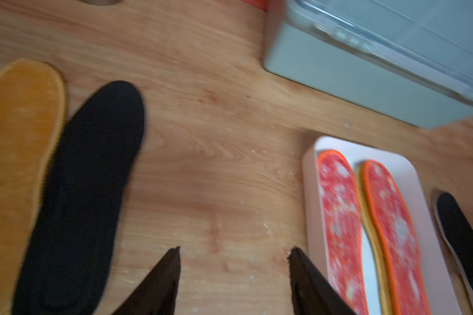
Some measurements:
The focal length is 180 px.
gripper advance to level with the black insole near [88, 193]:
8.4 centimetres
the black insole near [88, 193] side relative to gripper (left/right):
left
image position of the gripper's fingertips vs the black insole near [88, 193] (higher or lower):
lower
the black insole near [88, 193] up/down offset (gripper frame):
2.7 centimetres down
